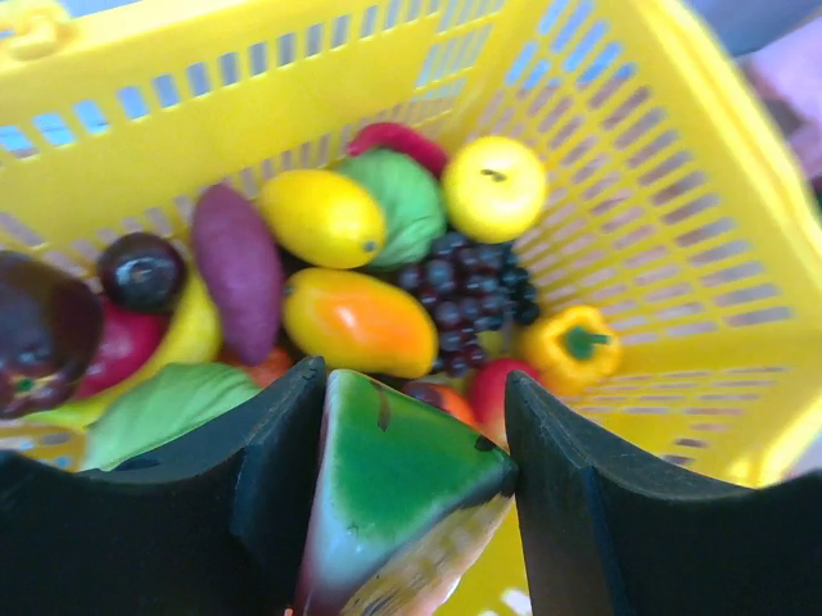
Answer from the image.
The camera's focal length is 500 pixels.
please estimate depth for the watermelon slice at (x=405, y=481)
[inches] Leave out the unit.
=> 3.9
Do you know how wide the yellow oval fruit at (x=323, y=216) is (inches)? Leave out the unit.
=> 2.3
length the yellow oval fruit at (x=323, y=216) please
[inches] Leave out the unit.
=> 3.4
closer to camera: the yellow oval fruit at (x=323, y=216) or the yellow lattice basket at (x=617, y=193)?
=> yellow oval fruit
